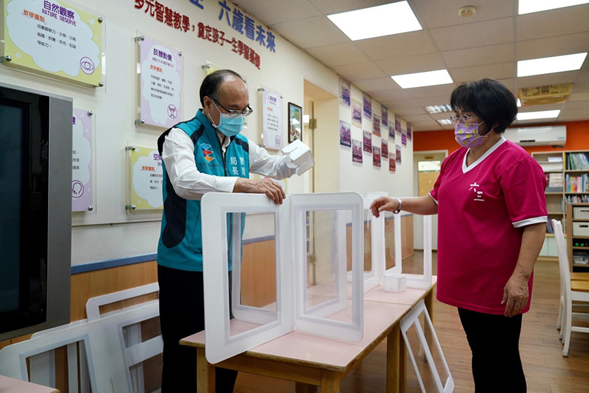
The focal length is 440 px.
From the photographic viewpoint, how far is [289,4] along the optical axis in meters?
3.33

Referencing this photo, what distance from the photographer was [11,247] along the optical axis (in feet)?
3.86

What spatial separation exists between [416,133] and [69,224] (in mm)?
9226

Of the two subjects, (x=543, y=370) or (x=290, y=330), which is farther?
(x=543, y=370)

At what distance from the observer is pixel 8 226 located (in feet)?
3.84

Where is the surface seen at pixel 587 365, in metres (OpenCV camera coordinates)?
(2.01, 1.17, 3.05)

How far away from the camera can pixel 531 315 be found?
4.34 m

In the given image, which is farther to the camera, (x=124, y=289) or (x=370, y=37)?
(x=370, y=37)

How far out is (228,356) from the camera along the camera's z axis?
1.36 meters

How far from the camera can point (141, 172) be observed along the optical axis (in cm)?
236

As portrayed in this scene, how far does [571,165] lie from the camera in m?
8.48

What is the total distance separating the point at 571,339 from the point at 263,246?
11.1 ft

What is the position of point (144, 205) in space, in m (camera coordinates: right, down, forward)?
(-0.80, 0.05, 2.38)

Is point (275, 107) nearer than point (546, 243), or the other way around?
point (275, 107)

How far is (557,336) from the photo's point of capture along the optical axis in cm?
369

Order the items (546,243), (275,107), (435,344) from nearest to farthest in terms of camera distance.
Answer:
(435,344) → (275,107) → (546,243)

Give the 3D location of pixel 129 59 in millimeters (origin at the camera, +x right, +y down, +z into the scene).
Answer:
(-864, -714, 2320)

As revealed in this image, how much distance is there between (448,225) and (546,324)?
10.2 ft

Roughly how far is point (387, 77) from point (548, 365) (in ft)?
11.7

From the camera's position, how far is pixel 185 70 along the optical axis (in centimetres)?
275

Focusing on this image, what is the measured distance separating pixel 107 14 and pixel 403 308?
2017 mm

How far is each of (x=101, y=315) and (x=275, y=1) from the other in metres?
2.44

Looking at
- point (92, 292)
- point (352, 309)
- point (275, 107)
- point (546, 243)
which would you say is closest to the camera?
point (352, 309)
